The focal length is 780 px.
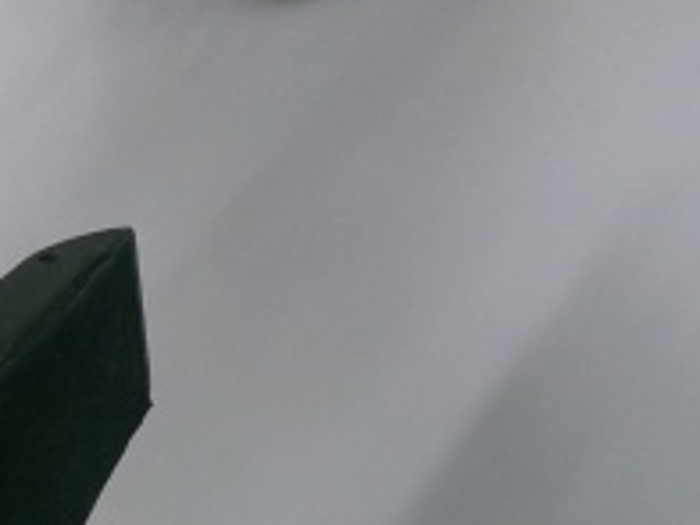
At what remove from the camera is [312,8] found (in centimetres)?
23.0

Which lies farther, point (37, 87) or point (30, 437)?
point (37, 87)

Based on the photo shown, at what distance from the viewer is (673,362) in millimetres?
155

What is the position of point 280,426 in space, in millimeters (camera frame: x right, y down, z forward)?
(-16, 37, 181)

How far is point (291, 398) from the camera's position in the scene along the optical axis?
18.2 cm

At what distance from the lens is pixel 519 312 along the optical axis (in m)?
0.171

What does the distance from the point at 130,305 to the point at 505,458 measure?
9.4 cm

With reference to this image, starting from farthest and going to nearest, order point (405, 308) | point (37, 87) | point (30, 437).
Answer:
point (37, 87), point (405, 308), point (30, 437)

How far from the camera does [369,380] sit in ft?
0.581

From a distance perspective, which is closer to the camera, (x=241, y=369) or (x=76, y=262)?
(x=76, y=262)

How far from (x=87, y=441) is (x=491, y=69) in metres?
0.148

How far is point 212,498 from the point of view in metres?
0.179

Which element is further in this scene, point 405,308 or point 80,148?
point 80,148

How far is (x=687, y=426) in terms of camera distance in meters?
0.149

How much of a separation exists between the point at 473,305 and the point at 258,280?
5.6 cm

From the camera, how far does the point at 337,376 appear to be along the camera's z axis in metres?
0.180

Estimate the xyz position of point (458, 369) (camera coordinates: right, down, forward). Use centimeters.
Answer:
(2.4, 2.3, 17.1)

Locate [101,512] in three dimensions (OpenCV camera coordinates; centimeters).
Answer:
(-5.8, 5.8, 18.8)

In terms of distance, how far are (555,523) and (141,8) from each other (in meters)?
0.204

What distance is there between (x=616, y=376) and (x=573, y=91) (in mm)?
72

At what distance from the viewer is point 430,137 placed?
197mm

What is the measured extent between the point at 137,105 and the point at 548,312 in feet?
0.468

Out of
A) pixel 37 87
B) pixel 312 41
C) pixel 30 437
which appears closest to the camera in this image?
pixel 30 437
